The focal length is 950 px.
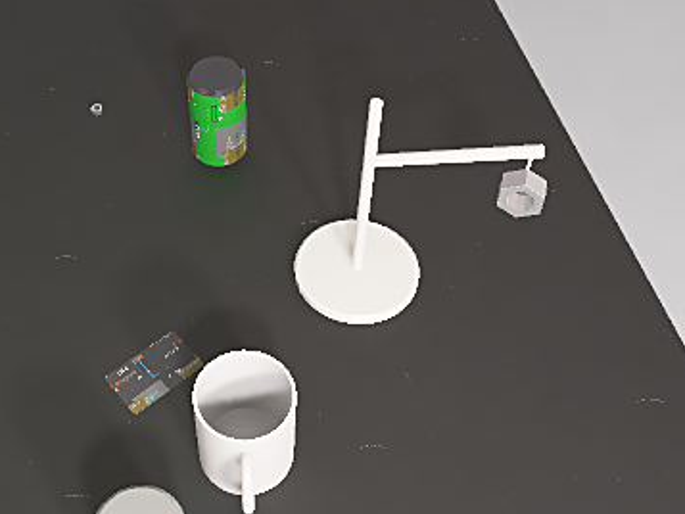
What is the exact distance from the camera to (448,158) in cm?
86.4

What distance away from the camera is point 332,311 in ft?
3.255

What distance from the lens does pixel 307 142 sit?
3.789ft

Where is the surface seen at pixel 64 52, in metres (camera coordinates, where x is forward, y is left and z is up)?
(1.231, 0.372, 0.273)

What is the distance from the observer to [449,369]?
0.976 meters

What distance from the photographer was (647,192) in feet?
7.648

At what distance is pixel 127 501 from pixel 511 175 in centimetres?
43.0

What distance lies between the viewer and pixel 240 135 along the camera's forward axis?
1.097 m

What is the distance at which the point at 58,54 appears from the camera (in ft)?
4.028

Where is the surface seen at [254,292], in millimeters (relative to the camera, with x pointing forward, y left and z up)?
(1016, 95, -37)

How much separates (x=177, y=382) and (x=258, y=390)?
94 millimetres

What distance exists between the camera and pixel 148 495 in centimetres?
75.8
